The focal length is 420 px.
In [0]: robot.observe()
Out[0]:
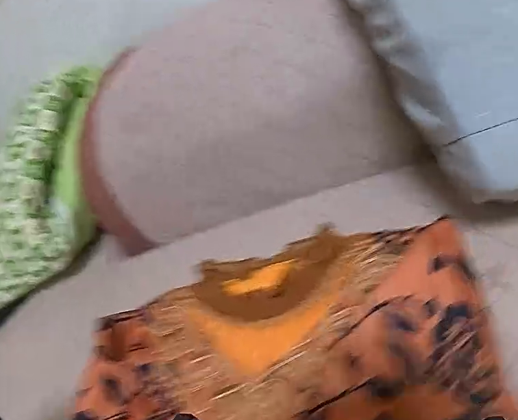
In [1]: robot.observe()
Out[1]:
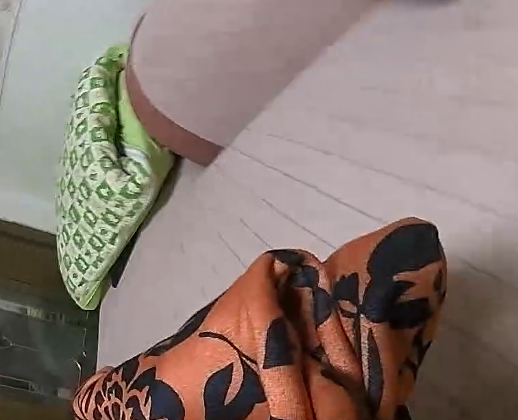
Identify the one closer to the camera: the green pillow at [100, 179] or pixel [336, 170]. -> pixel [336, 170]
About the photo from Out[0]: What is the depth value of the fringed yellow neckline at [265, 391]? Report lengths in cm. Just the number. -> 28.4
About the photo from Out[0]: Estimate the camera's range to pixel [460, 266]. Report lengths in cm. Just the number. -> 24.2
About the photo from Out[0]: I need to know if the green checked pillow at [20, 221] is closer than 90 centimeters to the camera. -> yes
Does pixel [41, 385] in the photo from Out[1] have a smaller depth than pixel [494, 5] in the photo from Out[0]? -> no
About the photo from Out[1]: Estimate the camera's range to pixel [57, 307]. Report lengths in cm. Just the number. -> 126.8
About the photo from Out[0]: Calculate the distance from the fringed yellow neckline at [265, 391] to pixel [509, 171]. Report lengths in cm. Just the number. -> 22.3
